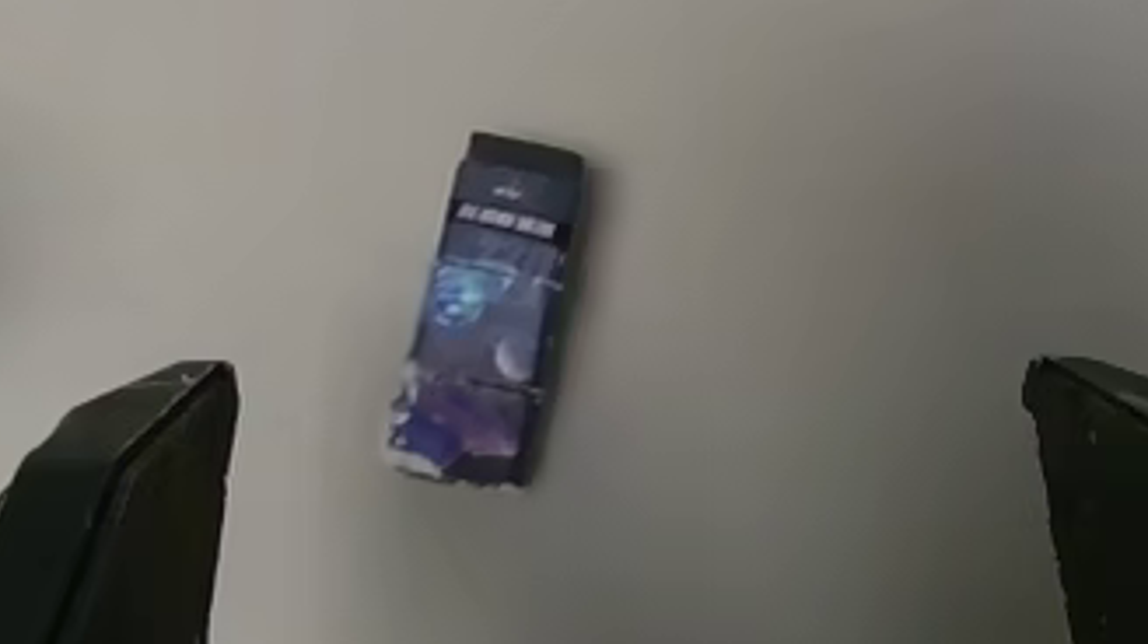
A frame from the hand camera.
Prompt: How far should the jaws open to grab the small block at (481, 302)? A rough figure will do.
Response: Approximately 18 millimeters.

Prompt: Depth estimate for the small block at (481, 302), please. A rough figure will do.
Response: About 166 millimeters from the camera.

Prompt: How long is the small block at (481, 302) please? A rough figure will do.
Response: 42 millimeters.

